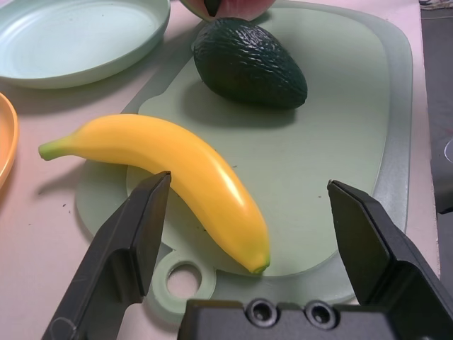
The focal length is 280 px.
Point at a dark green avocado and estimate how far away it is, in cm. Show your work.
Pixel: (243, 63)
Edge pixels: (194, 52), (301, 71)
Apparent size = √((301 - 194)² + (71 - 52)²) = 109 px
Physical size ≈ 8.4 cm
Depth = focal length · physical size / apparent size = 280 · 8.4 / 109 = 21.6 cm
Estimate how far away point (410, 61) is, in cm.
26.1
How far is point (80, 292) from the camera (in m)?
0.07
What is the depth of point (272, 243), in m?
0.17
